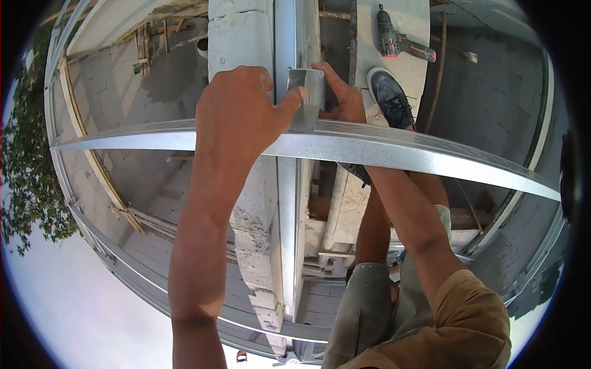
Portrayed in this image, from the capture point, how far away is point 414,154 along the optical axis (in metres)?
0.194

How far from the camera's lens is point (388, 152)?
0.663 ft

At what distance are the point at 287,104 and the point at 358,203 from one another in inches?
30.44

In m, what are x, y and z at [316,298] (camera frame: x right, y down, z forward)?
(0.298, 1.219, 1.638)

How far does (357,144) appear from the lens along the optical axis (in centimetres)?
20.9

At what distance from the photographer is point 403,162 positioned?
0.203m

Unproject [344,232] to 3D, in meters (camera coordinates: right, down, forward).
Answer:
(0.337, 0.315, 1.044)

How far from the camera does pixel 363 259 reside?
0.470 metres

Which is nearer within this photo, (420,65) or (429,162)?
(429,162)

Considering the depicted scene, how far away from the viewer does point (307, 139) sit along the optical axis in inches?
8.70

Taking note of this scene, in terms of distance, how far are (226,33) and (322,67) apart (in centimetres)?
14.9

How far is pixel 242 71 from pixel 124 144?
1.069 ft

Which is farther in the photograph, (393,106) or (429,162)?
(393,106)

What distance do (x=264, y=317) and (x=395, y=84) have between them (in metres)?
0.863

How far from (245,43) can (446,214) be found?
492 mm

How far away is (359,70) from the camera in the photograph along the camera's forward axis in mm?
493

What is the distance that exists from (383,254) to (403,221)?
25.1cm

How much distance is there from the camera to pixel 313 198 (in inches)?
51.82

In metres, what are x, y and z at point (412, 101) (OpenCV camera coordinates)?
(0.432, -0.266, 0.504)

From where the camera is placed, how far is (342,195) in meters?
0.848
